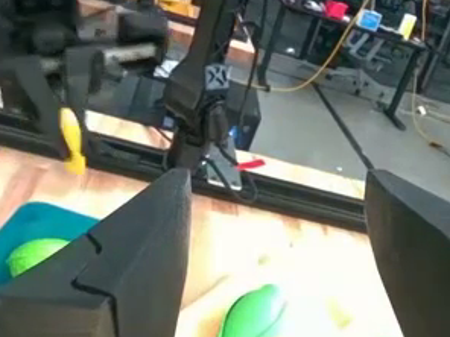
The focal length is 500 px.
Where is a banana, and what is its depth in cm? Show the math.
Pixel: (72, 131)
Opposite edges: (68, 109), (76, 173)
Size in pixels = sqrt((76 - 68)^2 + (173 - 109)^2) = 64 px
Real size ≈ 4.6 cm
Depth = focal length * real size / size in pixels = 500 * 4.6 / 64 = 35.9 cm
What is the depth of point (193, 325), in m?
0.453
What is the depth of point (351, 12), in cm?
438.5
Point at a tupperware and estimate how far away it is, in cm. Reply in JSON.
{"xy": [11, 248], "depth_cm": 42.8}
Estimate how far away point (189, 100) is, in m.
0.638
